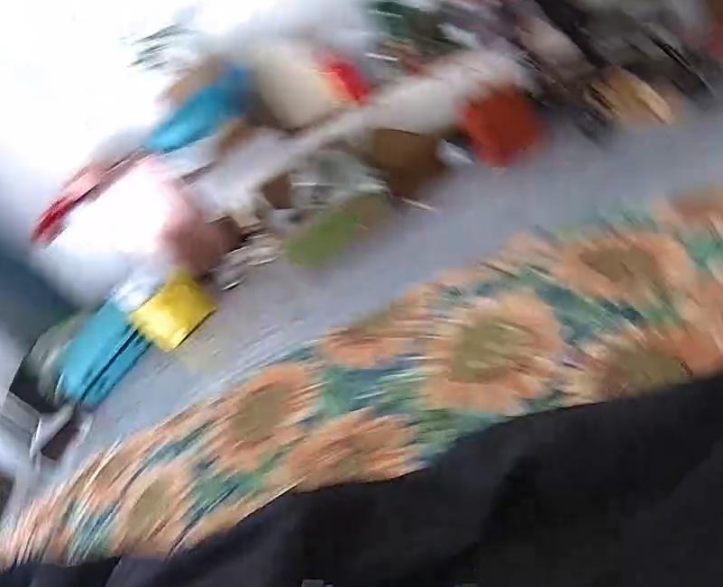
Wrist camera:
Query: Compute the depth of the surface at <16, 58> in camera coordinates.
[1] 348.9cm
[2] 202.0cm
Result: 2
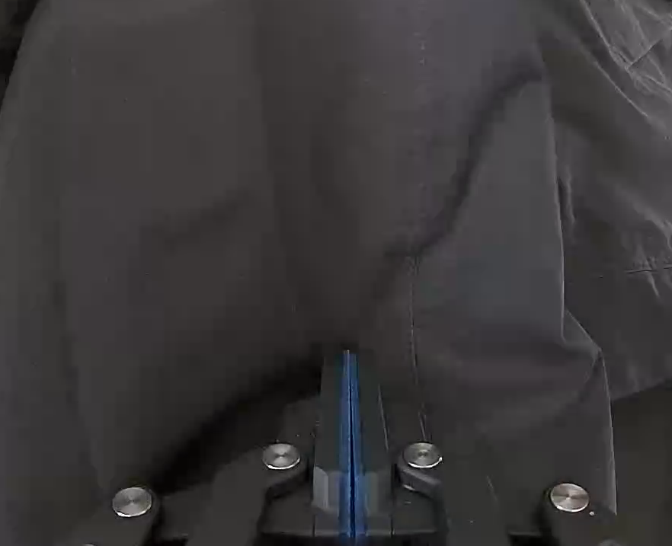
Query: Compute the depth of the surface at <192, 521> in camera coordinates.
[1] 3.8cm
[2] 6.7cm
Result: 2
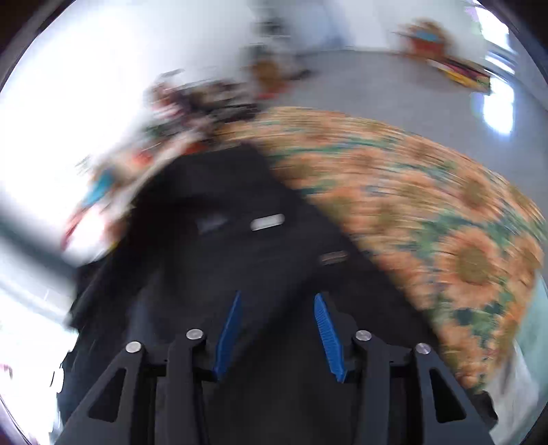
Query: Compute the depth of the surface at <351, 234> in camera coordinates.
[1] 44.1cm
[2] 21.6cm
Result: 2
